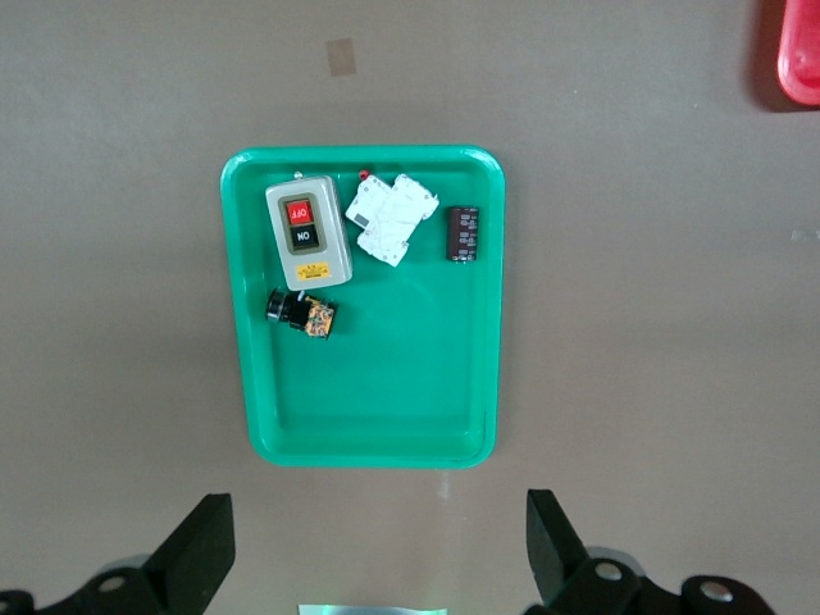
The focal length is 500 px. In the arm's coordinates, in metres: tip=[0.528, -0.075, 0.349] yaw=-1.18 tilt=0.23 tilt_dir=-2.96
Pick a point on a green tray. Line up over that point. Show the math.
Green tray: at (397, 391)
Where the gripper would land: (420, 268)
Offset right in the picture ≈ -0.026 m
Offset up in the picture ≈ -0.136 m
Picture right, in the arm's axes = (cos(yaw), sin(yaw)) = (cos(-1.18), sin(-1.18)) = (0.381, -0.925)
Picture up, in the arm's axes = (-sin(yaw), cos(yaw)) = (0.925, 0.381)
Move = offset right × picture right + offset up × picture up = -0.026 × (0.381, -0.925) + (-0.136) × (0.925, 0.381) = (-0.136, -0.028) m
Target = tip + move = (0.528, -0.075) + (-0.136, -0.028) = (0.392, -0.103) m
Length of the move = √((-0.136)² + (-0.028)²) = 0.139 m
Lined up before moving (within 0.02 m)? 0.139 ≥ 0.02, so no
